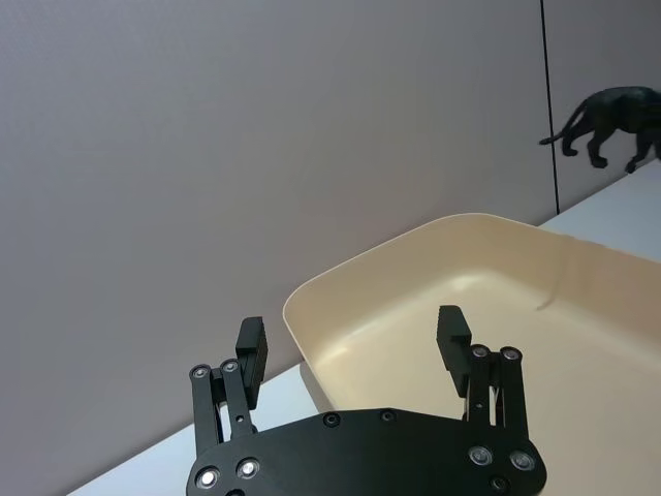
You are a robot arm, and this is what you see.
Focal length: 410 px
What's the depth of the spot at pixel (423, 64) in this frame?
40.5 centimeters
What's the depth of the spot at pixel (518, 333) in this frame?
37.9 centimeters
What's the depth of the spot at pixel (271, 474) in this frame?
10.8 centimeters
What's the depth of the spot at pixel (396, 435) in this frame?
11.6 centimeters
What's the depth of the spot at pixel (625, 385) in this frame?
30.0 centimeters
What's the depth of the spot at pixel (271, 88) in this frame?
34.6 centimeters
